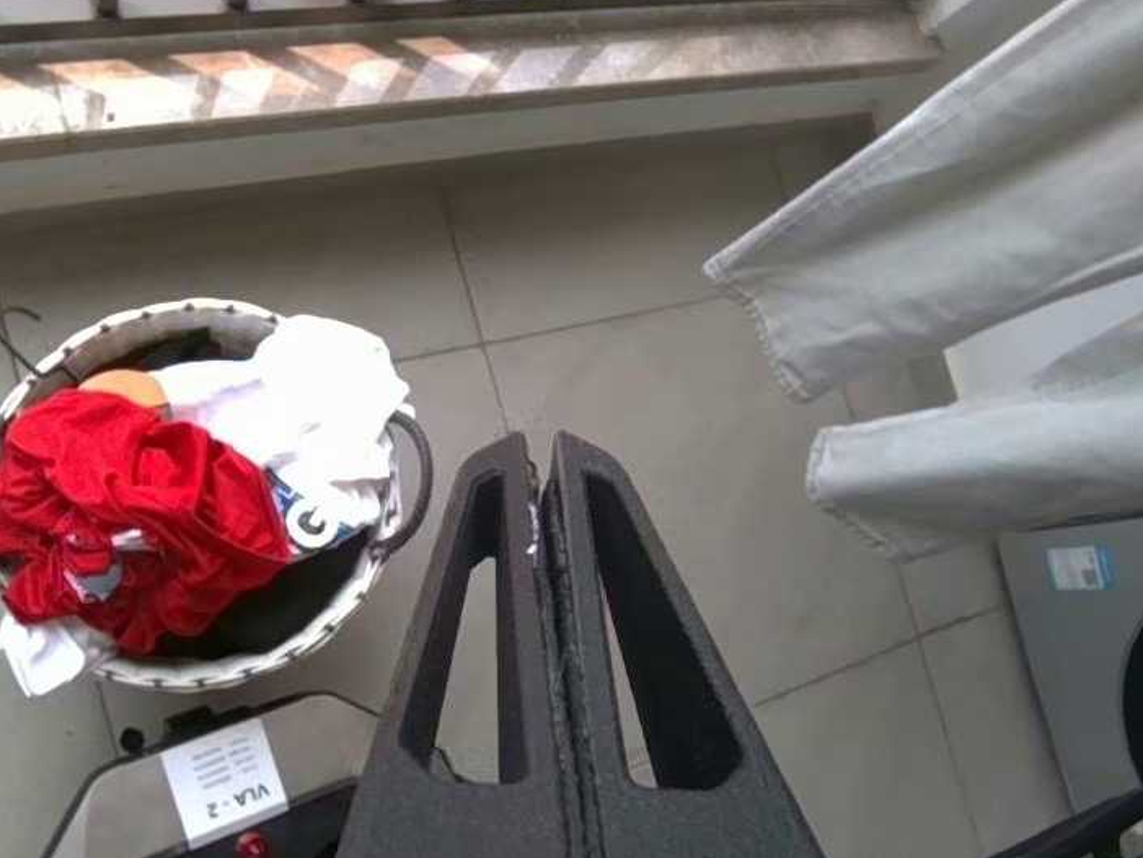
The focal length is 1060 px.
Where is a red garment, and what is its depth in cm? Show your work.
Pixel: (105, 468)
Opposite edges: (106, 632), (167, 421)
Apparent size = sqrt((167 - 106)**2 + (632 - 421)**2) = 220 px
Real size ~ 19.3 cm
Depth = focal length * real size / apparent size = 1060 * 19.3 / 220 = 93.0 cm
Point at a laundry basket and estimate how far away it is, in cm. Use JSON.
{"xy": [227, 322], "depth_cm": 103.7}
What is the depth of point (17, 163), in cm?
109.9
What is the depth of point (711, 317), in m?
1.688
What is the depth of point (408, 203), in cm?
150.9
